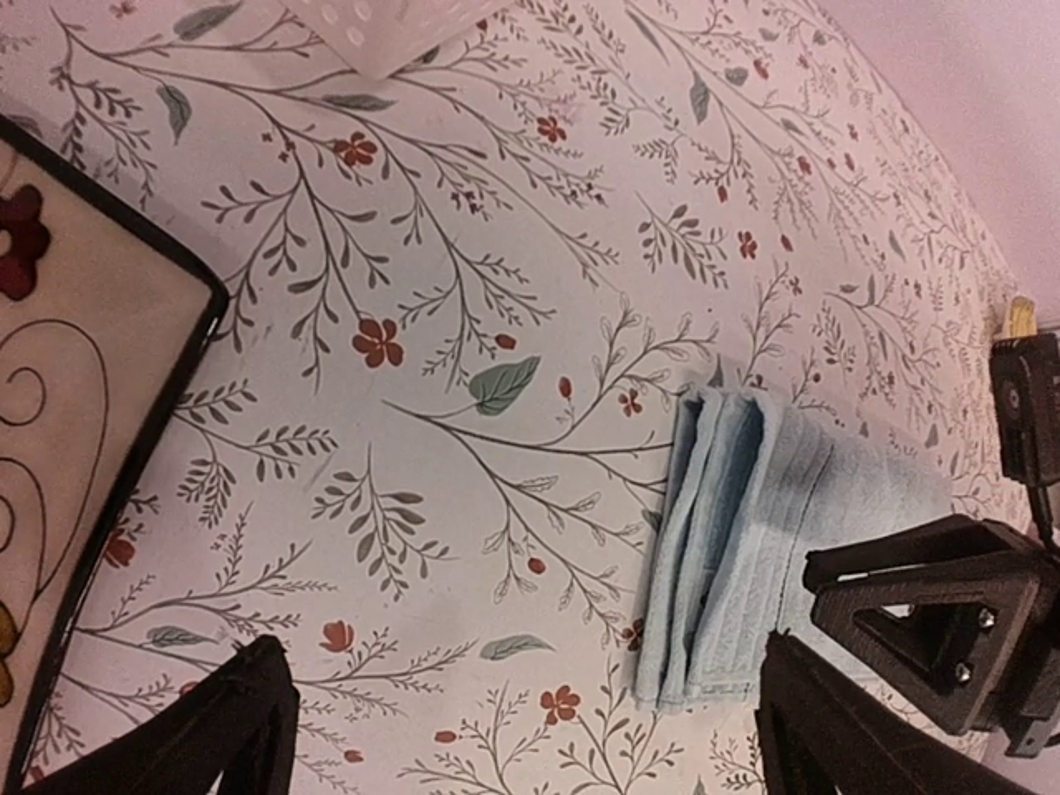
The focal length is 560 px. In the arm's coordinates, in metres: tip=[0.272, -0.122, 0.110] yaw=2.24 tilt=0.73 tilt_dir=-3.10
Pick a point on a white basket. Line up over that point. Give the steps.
White basket: pixel (376, 33)
Where the gripper would land: (387, 570)
Error right in the image: about -0.020 m
Error up in the image: about 0.202 m
Image right, in the arm's axes = (cos(yaw), sin(yaw)) = (cos(2.24), sin(2.24)) = (-0.620, 0.784)
Image up, in the arm's axes = (-sin(yaw), cos(yaw)) = (-0.784, -0.620)
Move = error right * image right + error up * image up = -0.020 * (-0.620, 0.784) + 0.202 * (-0.784, -0.620) = (-0.146, -0.141) m
Target = tip + move = (0.272, -0.122) + (-0.146, -0.141) = (0.126, -0.263) m
Distance to move = sqrt((-0.146)^2 + (-0.141)^2) = 0.203 m
Lined up already (within 0.02 m)? 0.203 >= 0.02, so no
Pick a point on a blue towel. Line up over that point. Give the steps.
Blue towel: pixel (767, 487)
Where the gripper would land: (387, 570)
Error right in the image: about 0.172 m
Error up in the image: about 0.024 m
Image right, in the arm's axes = (cos(yaw), sin(yaw)) = (cos(2.24), sin(2.24)) = (-0.620, 0.784)
Image up, in the arm's axes = (-sin(yaw), cos(yaw)) = (-0.784, -0.620)
Move = error right * image right + error up * image up = 0.172 * (-0.620, 0.784) + 0.024 * (-0.784, -0.620) = (-0.125, 0.120) m
Target = tip + move = (0.272, -0.122) + (-0.125, 0.120) = (0.147, -0.002) m
Distance to move = sqrt((-0.125)^2 + 0.120^2) = 0.173 m
Lined up already (within 0.02 m)? 0.173 >= 0.02, so no
